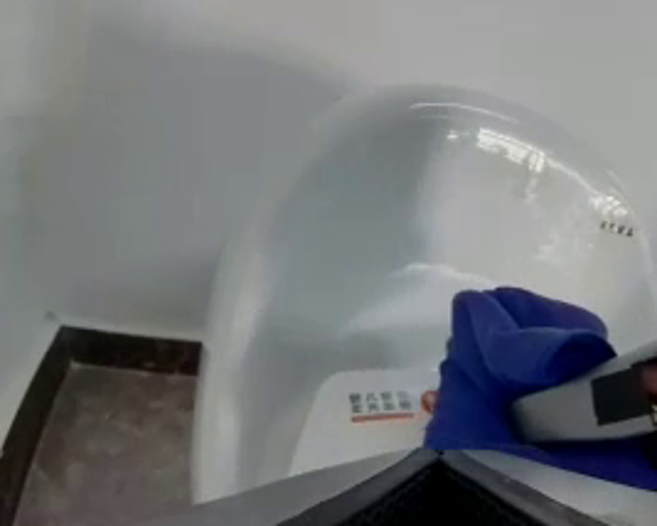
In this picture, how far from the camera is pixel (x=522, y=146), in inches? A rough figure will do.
10 inches
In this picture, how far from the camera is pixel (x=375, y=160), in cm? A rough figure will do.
22 centimetres
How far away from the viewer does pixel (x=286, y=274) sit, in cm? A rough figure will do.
20 centimetres
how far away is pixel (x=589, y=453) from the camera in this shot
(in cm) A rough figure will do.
12 centimetres
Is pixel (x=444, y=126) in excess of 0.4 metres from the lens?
nope
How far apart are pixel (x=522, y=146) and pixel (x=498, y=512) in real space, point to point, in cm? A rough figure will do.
25 centimetres
